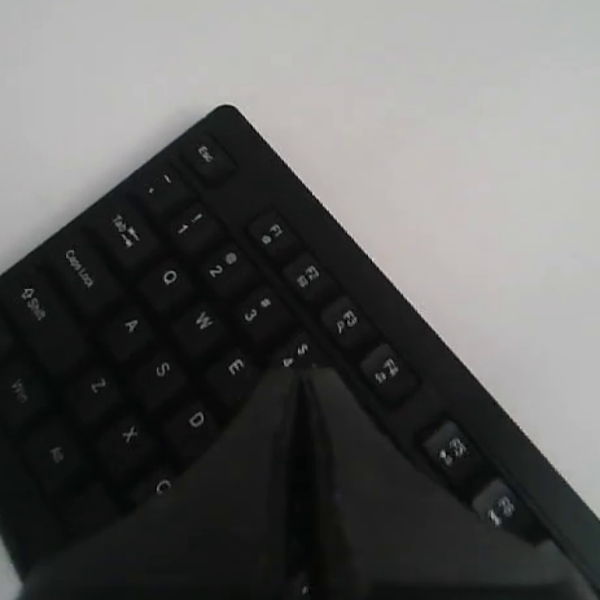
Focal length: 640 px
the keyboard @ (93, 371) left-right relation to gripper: left
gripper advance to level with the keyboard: 3 inches
